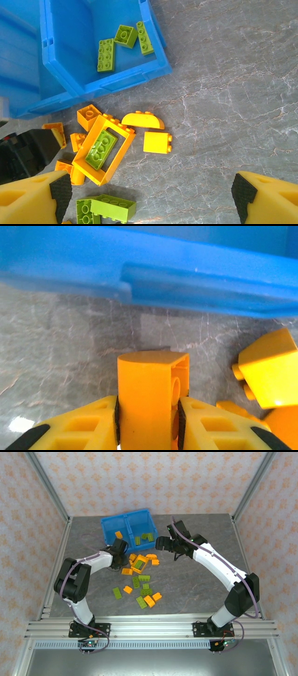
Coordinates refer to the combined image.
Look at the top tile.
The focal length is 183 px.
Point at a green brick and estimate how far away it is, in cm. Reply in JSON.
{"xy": [101, 148], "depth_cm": 32.1}
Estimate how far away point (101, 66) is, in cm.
33.7
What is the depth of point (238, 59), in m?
0.281
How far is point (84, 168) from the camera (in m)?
0.301
